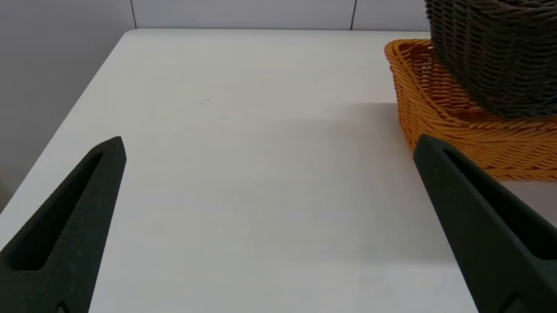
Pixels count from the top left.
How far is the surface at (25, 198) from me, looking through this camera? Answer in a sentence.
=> Seen from the camera, the surface at (25, 198) lies at a depth of 14.3 inches.
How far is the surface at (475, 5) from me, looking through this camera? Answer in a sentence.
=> Seen from the camera, the surface at (475, 5) lies at a depth of 12.8 inches.
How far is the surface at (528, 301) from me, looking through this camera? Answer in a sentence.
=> Seen from the camera, the surface at (528, 301) lies at a depth of 3.0 inches.
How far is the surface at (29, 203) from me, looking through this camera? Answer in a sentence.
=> Seen from the camera, the surface at (29, 203) lies at a depth of 14.0 inches.
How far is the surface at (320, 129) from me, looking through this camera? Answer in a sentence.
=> Seen from the camera, the surface at (320, 129) lies at a depth of 19.2 inches.
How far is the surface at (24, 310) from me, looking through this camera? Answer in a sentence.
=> Seen from the camera, the surface at (24, 310) lies at a depth of 2.4 inches.
